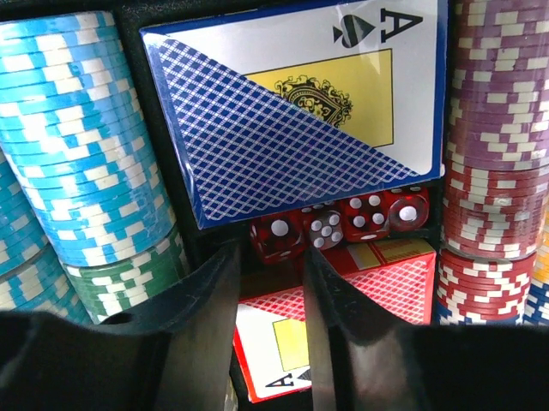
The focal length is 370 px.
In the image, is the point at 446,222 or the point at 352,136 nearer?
the point at 352,136

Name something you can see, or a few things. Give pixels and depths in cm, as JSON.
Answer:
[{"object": "red card deck", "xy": [392, 282], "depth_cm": 15.6}, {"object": "blue card deck", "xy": [285, 111], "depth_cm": 11.6}]

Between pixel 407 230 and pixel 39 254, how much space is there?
13.8cm

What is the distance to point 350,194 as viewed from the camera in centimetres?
13.3

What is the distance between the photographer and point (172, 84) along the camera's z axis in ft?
0.356

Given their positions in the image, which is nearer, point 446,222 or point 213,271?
point 213,271

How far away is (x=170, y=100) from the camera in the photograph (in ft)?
0.362

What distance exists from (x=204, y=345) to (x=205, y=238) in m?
0.066

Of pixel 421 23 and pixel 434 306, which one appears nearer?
pixel 421 23

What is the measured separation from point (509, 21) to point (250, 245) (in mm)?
114

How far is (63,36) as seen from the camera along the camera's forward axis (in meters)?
0.089

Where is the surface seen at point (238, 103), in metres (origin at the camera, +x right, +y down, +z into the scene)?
(-0.011, -0.031, 0.113)

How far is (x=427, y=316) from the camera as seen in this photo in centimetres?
16.9

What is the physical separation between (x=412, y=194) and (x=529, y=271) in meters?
0.060

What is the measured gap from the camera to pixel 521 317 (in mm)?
161

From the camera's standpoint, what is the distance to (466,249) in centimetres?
14.6

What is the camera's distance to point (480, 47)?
113 mm

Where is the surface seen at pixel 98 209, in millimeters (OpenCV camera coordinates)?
(-50, 1, 107)
